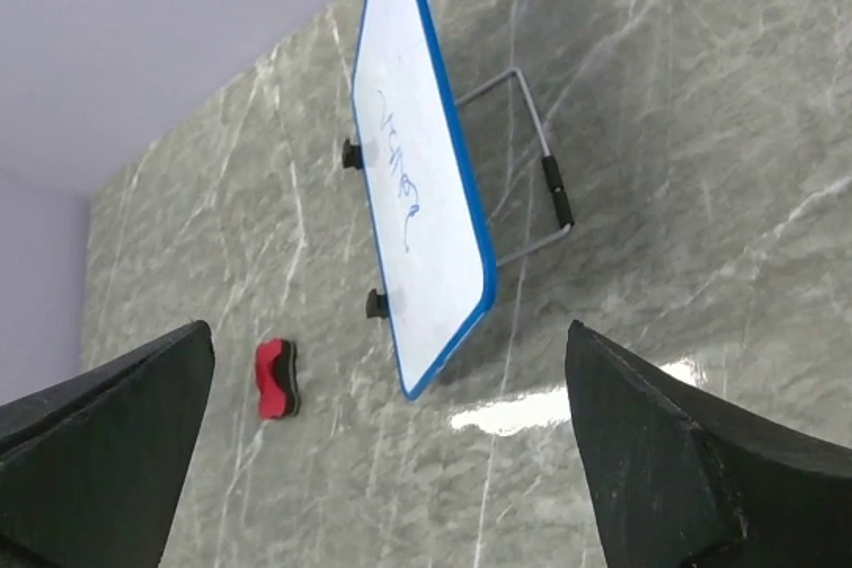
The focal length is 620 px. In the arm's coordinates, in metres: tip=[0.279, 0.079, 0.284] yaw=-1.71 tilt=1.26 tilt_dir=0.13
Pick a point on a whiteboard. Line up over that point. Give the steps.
Whiteboard: at (432, 236)
Spot straight below the gripper: (714, 402)
Error right in the image ≈ -0.111 m
Error up in the image ≈ 0.093 m
Image right, in the arm's axes = (cos(yaw), sin(yaw)) = (cos(-1.71), sin(-1.71)) = (-0.139, -0.990)
Image up, in the arm's axes = (-sin(yaw), cos(yaw)) = (0.990, -0.139)
Move = error right · image right + error up · image up = -0.111 · (-0.139, -0.990) + 0.093 · (0.990, -0.139) = (0.107, 0.097) m
Target = tip + move = (0.279, 0.079) + (0.107, 0.097) = (0.386, 0.176) m
Length of the move = √(0.107² + 0.097²) = 0.144 m
Lined up to begin with (within 0.02 m)? 0.144 ≥ 0.02, so no
